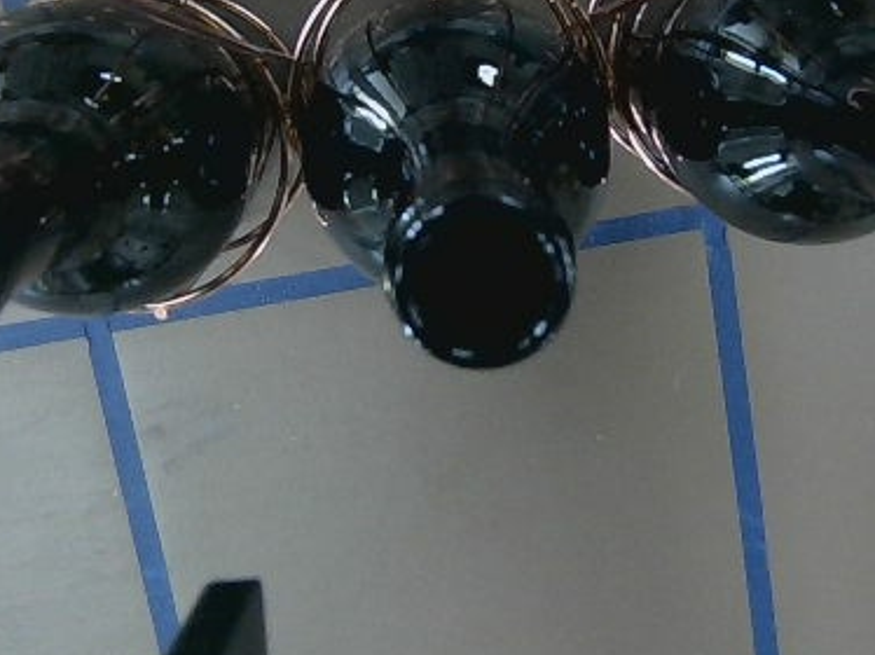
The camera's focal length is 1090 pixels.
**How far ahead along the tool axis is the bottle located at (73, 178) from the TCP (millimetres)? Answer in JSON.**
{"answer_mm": 36}

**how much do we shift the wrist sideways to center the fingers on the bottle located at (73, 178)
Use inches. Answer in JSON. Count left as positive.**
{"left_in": 3.5}

